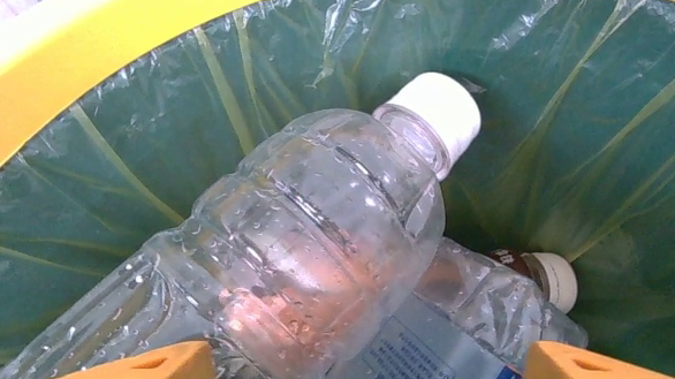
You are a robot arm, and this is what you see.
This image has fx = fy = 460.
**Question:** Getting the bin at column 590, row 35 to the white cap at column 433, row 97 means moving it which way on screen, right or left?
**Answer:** left

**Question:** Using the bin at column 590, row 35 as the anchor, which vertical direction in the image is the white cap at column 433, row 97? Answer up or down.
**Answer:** down

